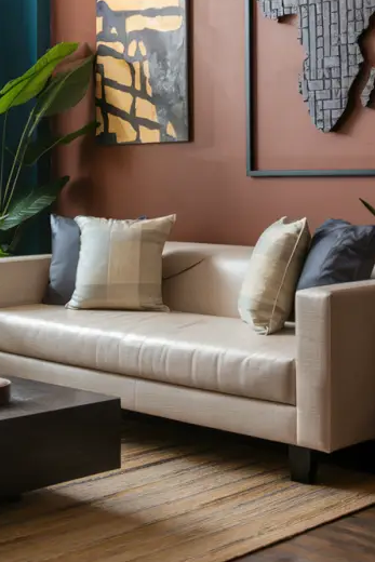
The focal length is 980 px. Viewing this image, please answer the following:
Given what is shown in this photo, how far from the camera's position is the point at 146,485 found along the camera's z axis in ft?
9.87

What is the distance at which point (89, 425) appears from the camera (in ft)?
9.07

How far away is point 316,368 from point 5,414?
2.91 feet

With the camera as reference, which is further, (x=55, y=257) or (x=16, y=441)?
(x=55, y=257)

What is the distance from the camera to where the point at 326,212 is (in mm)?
3952

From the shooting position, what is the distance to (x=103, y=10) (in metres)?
4.78

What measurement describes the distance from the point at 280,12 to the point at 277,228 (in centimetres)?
107

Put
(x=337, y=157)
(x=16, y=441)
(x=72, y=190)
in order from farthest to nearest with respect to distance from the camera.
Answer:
(x=72, y=190) → (x=337, y=157) → (x=16, y=441)

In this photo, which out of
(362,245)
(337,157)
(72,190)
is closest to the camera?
(362,245)

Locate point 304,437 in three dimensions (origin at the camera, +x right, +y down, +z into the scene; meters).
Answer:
(0.34, 0.46, 2.93)

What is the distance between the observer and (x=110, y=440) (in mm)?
2814

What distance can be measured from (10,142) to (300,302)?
9.27 feet

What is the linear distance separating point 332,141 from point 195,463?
1.42 metres

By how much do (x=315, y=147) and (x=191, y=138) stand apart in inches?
28.0

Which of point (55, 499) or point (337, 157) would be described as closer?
point (55, 499)

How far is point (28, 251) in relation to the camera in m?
5.25

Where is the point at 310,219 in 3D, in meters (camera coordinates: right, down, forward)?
(0.50, -0.25, 4.00)

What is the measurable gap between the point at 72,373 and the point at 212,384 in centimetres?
71

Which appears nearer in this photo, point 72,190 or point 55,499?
point 55,499

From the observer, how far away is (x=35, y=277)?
4218 mm

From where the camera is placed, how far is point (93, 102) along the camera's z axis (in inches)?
193

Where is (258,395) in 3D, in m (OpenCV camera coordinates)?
(0.22, 0.34, 3.02)

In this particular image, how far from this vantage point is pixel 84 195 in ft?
16.4
